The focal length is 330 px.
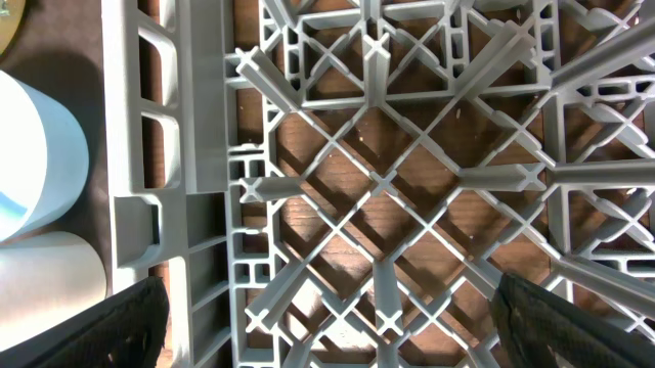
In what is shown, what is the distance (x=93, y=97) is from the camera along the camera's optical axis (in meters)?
0.246

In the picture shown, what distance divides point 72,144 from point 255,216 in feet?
0.441

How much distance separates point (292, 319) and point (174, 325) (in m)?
0.083

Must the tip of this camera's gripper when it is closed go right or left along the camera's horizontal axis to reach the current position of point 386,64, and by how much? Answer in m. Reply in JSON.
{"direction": "right", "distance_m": 0.025}

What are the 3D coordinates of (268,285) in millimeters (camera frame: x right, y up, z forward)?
(-27, -50, 160)

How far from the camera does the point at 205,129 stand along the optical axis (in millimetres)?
194

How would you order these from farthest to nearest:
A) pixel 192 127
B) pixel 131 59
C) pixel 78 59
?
pixel 78 59, pixel 192 127, pixel 131 59

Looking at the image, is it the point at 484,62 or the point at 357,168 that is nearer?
the point at 484,62

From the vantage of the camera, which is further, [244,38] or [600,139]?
[244,38]

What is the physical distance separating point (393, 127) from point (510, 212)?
85mm

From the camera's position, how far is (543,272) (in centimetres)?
20.6

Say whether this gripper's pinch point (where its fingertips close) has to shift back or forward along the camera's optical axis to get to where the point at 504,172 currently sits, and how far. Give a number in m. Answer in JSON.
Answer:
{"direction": "forward", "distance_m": 0.038}

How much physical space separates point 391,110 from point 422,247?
90 millimetres

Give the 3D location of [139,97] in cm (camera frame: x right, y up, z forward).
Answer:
(-8.1, 3.7, 14.5)

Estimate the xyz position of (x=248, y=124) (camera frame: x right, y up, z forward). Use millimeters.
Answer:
(-53, 41, 232)

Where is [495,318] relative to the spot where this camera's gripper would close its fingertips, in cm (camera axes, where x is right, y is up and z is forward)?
(5.0, -0.5, 0.1)

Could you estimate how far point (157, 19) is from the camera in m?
0.238

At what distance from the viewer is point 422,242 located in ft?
0.707

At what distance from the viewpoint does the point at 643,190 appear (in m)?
0.183

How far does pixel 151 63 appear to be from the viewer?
240 mm

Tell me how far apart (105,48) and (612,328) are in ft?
0.605

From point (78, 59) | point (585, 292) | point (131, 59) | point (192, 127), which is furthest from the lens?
point (78, 59)

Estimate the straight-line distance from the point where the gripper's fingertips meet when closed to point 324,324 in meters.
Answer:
0.139

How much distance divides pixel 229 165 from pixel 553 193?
0.651 feet

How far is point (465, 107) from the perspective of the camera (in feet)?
0.695

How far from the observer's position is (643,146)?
18.1 centimetres

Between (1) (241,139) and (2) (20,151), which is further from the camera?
(2) (20,151)
